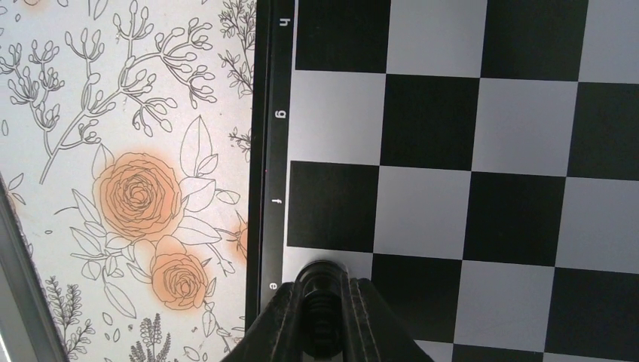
Point (424, 237) lies at roughly 0.12 m from the camera.
Point (202, 161) is at a depth of 0.14 m.
Point (154, 38) has a depth from the camera of 0.13 m.
Point (53, 53) sits 0.14 m from the camera.
